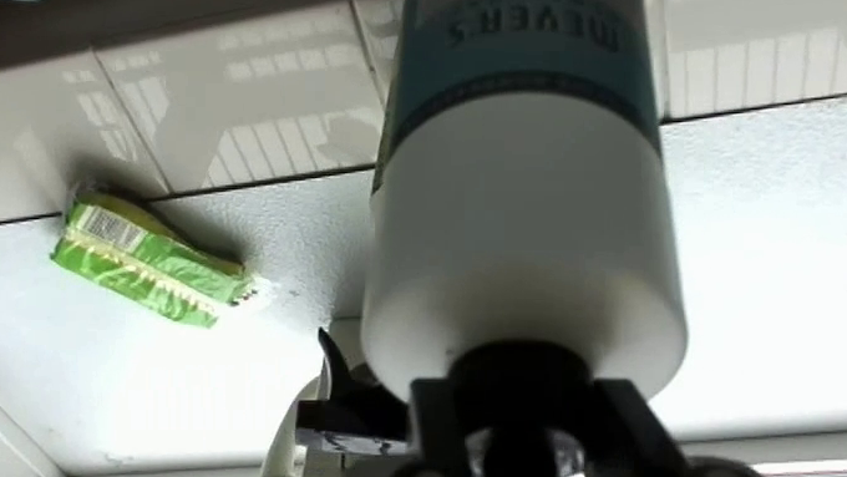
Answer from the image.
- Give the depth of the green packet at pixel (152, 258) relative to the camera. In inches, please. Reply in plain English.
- Relative to the camera, the green packet at pixel (152, 258) sits at a depth of 23.8 in.
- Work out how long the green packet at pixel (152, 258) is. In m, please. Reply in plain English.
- Tip to tip, the green packet at pixel (152, 258) measures about 0.127 m.
